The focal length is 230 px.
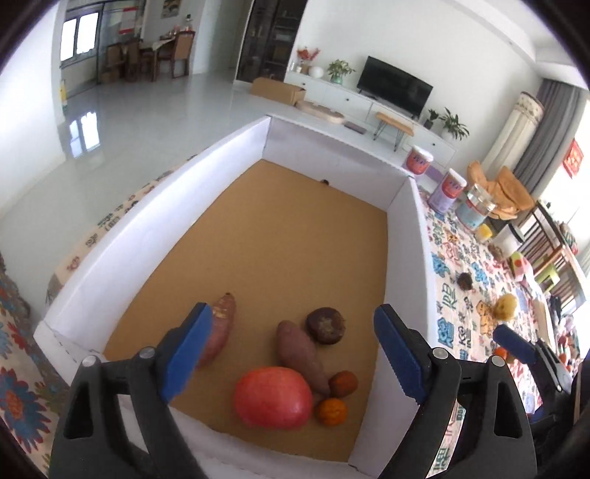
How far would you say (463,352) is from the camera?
0.883ft

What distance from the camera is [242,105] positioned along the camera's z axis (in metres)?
2.131

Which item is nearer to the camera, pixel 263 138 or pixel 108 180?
pixel 263 138

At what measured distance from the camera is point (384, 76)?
2012 mm

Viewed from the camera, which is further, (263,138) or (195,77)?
(195,77)

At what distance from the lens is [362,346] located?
0.808 ft

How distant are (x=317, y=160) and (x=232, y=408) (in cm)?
41.2

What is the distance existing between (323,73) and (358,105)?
0.632 metres

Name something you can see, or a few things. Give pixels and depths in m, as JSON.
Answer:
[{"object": "box", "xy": [406, 236], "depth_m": 0.306}]

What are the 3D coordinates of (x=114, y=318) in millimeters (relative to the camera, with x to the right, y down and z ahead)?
(-185, 78, 175)

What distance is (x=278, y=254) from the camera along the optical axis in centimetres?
30.4

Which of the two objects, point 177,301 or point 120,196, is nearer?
point 177,301

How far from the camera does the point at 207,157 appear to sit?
254 millimetres

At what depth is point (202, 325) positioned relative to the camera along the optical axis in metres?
0.092

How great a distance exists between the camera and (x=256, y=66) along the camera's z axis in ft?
7.874

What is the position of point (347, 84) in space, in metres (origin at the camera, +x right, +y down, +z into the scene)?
(0.689, -1.998, 2.290)

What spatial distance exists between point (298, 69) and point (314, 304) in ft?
10.159

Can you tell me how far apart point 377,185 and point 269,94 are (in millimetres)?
2625
